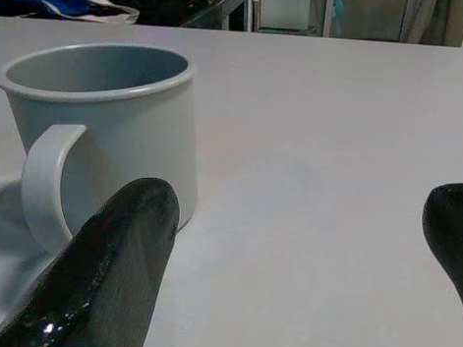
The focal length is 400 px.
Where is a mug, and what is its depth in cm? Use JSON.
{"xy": [103, 111], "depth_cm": 15.1}
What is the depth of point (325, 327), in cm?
15.8
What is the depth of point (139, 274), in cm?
7.6
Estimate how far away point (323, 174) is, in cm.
26.4
